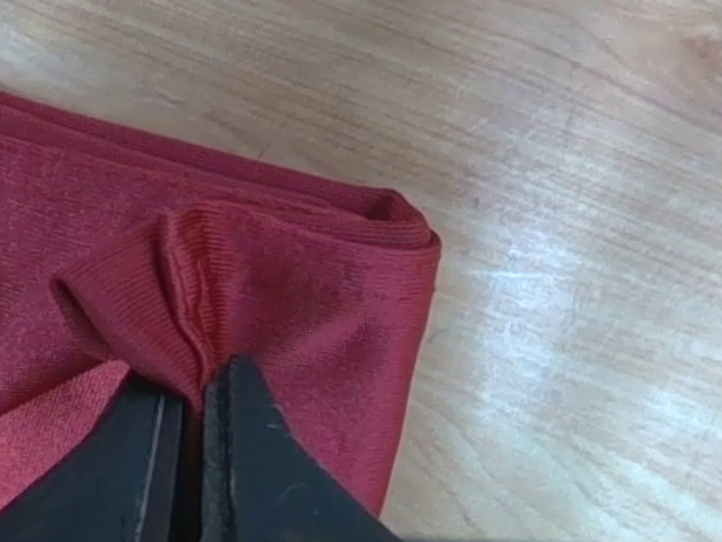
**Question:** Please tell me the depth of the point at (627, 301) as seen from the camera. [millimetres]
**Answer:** The depth is 169 millimetres.

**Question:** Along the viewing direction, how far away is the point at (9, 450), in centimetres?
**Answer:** Somewhere near 16 centimetres.

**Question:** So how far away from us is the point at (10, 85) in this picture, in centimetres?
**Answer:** Estimated at 17 centimetres.

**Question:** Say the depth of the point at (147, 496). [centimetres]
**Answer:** 9 centimetres.

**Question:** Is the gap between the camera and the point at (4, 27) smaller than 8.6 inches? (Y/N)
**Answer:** Y.

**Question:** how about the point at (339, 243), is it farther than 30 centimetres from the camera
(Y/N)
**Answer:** N.

